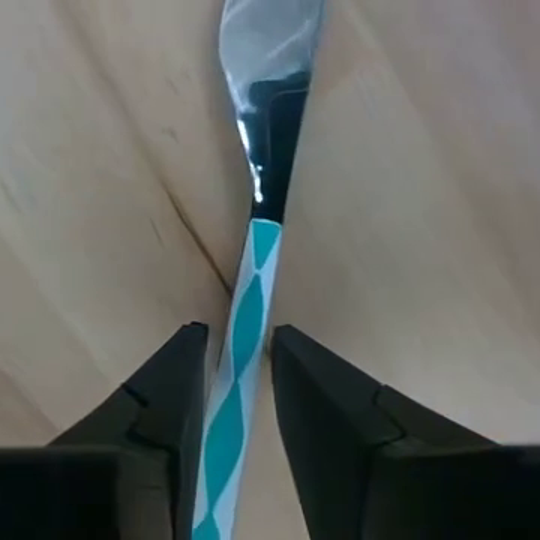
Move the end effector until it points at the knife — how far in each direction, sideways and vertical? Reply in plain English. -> 0.3 cm right and 6.7 cm up, then it's aligned.
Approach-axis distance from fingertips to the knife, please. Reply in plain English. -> 0.9 cm forward.
